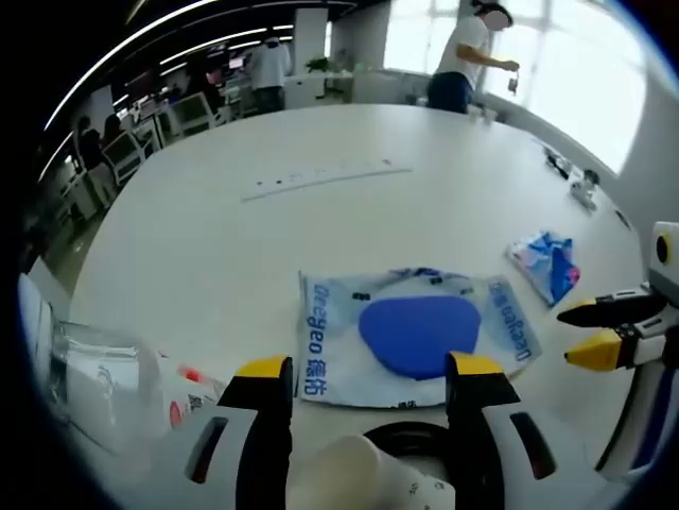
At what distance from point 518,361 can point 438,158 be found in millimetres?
423

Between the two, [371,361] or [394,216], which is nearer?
[371,361]

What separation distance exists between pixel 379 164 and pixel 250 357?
366mm

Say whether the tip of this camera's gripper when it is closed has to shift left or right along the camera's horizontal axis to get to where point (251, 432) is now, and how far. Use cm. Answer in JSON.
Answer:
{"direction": "left", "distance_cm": 3.2}

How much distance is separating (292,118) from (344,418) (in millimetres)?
757

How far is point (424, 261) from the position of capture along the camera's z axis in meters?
0.244

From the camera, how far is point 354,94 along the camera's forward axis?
149.7 cm

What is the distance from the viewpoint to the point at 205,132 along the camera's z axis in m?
0.562

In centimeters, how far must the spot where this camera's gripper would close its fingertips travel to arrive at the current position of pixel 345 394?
5.5

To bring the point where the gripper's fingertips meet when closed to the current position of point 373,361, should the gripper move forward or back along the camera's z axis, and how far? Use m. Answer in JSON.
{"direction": "forward", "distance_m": 0.041}

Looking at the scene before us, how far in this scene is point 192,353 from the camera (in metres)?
0.154

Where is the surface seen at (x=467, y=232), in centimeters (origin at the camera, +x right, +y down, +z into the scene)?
(14.4, -4.1, 28.3)

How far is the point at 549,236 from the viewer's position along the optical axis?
281 mm

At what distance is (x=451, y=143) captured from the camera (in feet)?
1.715

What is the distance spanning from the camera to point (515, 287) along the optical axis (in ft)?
0.751

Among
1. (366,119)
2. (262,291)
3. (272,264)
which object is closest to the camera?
(262,291)

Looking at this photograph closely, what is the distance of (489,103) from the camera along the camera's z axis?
1732 mm

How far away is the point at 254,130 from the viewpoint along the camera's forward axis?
20.47 inches

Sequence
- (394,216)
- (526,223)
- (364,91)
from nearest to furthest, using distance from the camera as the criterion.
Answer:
1. (394,216)
2. (526,223)
3. (364,91)

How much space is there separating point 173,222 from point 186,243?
0.255 ft

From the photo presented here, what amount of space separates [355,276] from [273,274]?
3.38 inches

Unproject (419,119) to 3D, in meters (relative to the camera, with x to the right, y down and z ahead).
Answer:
(0.203, -0.502, 0.663)

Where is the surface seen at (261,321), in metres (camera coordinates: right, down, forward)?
(-0.091, 0.054, 0.185)

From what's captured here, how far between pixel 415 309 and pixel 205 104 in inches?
97.27

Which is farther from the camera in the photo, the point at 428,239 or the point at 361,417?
the point at 428,239

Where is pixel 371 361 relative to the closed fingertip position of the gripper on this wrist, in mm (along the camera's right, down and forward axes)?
(10, 28, 42)

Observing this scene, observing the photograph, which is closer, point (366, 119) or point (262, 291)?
point (262, 291)
